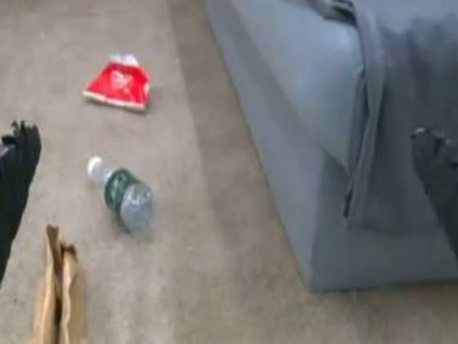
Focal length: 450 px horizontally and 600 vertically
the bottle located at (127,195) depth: 71 centimeters
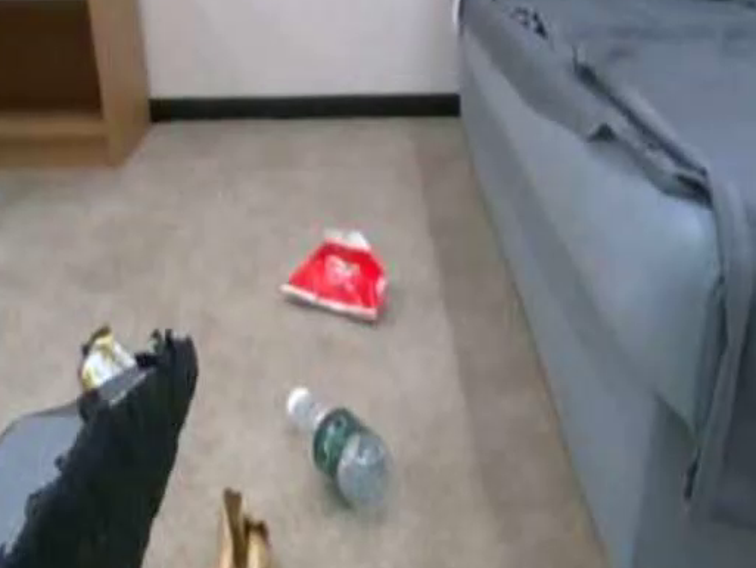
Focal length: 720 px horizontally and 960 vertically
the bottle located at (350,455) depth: 73 centimeters
